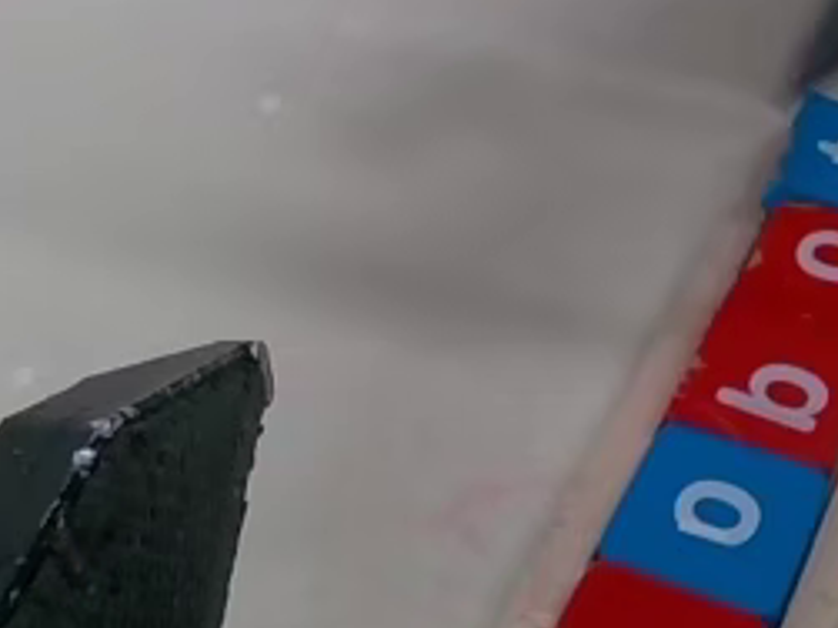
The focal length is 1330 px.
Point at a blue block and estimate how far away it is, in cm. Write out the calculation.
Pixel: (716, 519)
Edge pixels: (632, 483), (808, 554)
Size in the image = sqrt((808 - 632)^2 + (554 - 483)^2) = 190 px
Physical size: about 3.1 cm
Depth = focal length * physical size / size in the image = 1330 * 3.1 / 190 = 21.7 cm
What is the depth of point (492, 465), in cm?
22.6
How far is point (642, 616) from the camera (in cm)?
20.4
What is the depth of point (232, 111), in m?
0.29
